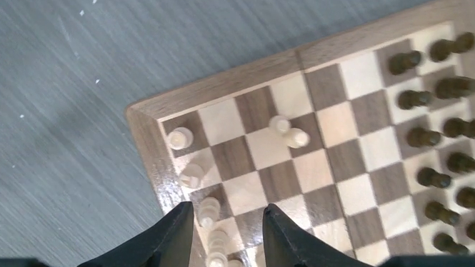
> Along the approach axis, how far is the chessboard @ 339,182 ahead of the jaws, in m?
0.075
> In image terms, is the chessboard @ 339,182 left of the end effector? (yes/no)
no
